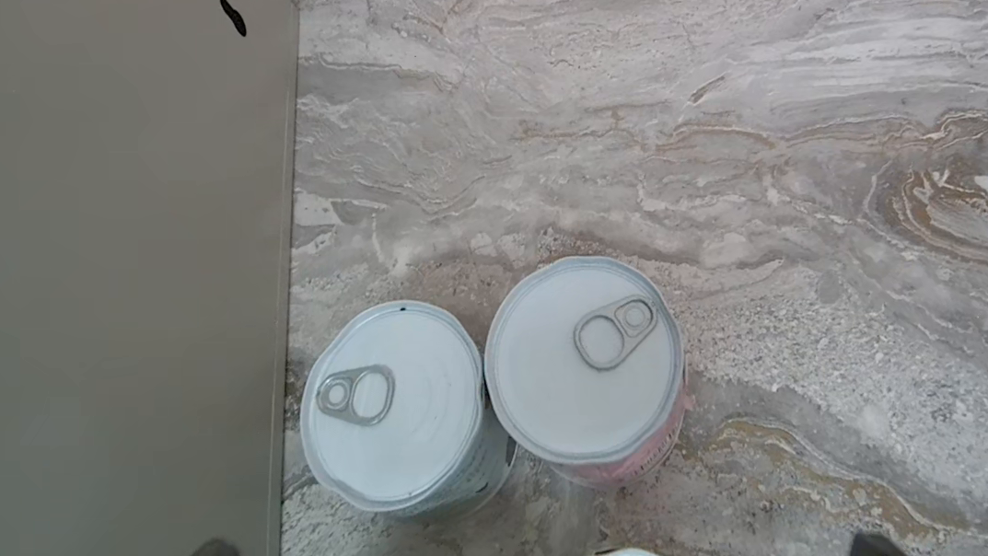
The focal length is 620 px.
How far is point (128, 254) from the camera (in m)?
0.238
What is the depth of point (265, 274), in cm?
32.8
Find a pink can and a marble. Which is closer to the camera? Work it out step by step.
Pink can: at (583, 364), depth ≈ 23.1 cm
Marble: at (718, 61), depth ≈ 35.4 cm
Depths: 23.1 < 35.4
Answer: pink can
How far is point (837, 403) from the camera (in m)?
0.262
